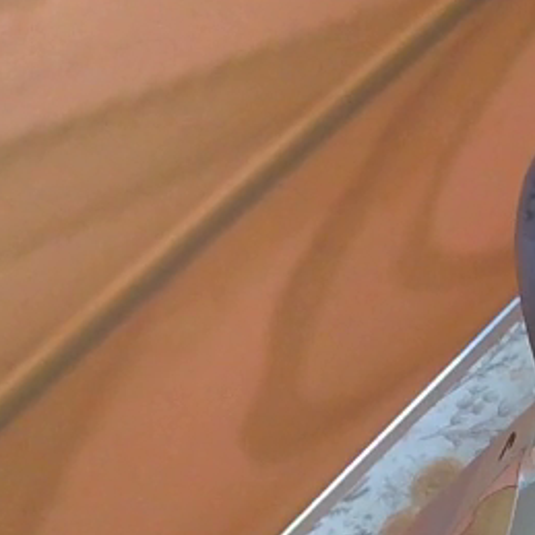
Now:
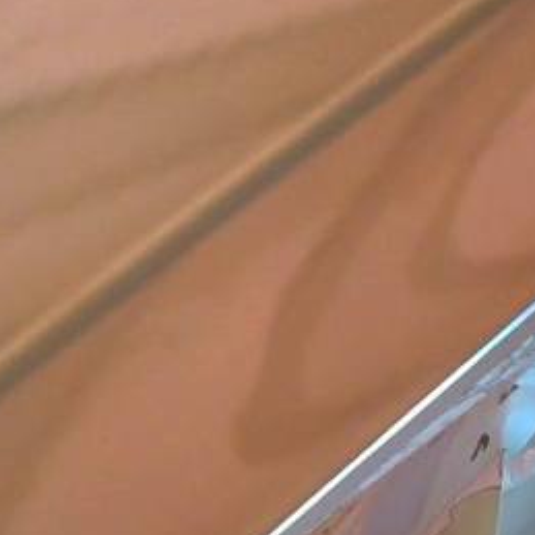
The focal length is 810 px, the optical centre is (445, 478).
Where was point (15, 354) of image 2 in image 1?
[35, 367]
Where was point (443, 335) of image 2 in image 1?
[435, 329]
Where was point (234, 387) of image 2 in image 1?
[241, 389]
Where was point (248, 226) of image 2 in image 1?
[243, 236]
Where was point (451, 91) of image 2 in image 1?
[422, 98]
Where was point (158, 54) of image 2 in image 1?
[148, 82]
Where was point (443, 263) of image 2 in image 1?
[429, 260]
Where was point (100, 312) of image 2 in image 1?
[111, 325]
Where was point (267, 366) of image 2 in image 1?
[270, 367]
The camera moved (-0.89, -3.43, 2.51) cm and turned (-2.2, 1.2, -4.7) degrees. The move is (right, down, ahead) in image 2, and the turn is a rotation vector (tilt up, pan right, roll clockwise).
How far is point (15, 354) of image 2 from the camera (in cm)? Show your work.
Same point in image 1: (35, 367)
Lens distortion: small
Corrected for the turn = (35, 367) rotated by (2.2, -1.2, 4.7) degrees = (23, 299)
Shift in y = 299 - 354 = -55 px
Pixels from centre = 299 - 478 = -179 px
Depth = (focal length * move down - pixels from centre * move ahead) / shift = (810 * (-3.43) - (-179) * 2.51) / (-55) = (-2778.3 - (-449.29)) / (-55) = -2329.01 / (-55) = 42.3 cm
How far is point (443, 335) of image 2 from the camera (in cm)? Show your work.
Same point in image 1: (435, 329)
Lens distortion: small
Corrected for the turn = (435, 329) rotated by (2.2, -1.2, 4.7) degrees = (432, 296)
Shift in y = 296 - 335 = -39 px
Pixels from centre = 296 - 478 = -182 px
Depth = (focal length * move down - pixels from centre * move ahead) / shift = (810 * (-3.43) - (-182) * 2.51) / (-39) = (-2778.3 - (-456.82)) / (-39) = -2321.48 / (-39) = 59.5 cm
